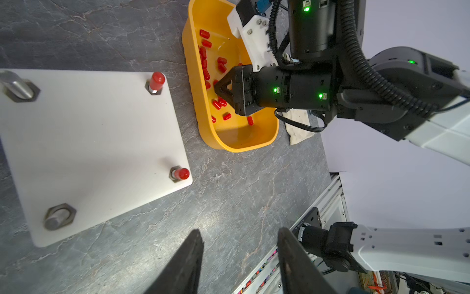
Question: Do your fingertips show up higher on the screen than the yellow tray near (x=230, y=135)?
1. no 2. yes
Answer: 1

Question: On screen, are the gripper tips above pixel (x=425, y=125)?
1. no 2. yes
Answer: 1

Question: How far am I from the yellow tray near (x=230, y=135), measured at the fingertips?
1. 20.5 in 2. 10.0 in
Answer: 2

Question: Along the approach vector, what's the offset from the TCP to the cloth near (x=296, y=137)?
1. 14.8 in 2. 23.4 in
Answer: 1

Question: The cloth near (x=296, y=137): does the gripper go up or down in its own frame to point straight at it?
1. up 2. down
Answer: 2

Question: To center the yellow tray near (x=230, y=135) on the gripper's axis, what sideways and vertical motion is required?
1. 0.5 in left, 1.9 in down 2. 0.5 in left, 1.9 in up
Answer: 1

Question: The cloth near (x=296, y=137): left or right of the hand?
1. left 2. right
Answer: 2

